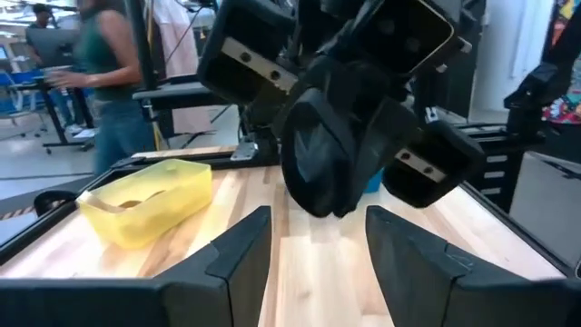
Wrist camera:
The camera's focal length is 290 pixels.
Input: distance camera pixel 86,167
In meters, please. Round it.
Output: It's roughly 3.32 m from the lens.
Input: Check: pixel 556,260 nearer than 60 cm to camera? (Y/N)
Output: Y.
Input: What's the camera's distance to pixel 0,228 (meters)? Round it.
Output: Roughly 2.20 m from the viewpoint.
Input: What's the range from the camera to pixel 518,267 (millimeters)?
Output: Looks like 336 mm.
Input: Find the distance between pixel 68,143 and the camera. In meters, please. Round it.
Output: Looks like 4.03 m.
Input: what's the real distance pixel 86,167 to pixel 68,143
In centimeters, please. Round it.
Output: About 110 cm, straight-line.
